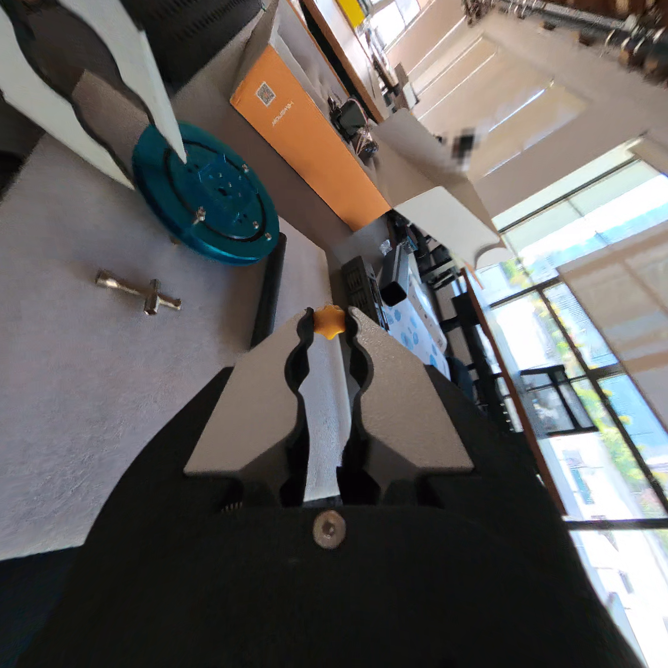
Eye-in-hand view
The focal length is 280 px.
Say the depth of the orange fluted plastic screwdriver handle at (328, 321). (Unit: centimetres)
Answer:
13.4 centimeters
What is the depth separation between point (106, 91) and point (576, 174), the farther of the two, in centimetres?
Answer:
336.6 centimeters
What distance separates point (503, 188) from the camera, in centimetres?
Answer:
419.8 centimeters
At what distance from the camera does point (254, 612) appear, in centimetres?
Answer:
4.1 centimeters
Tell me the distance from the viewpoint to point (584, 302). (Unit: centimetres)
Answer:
309.3 centimeters
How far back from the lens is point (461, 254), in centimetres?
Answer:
63.5 centimeters
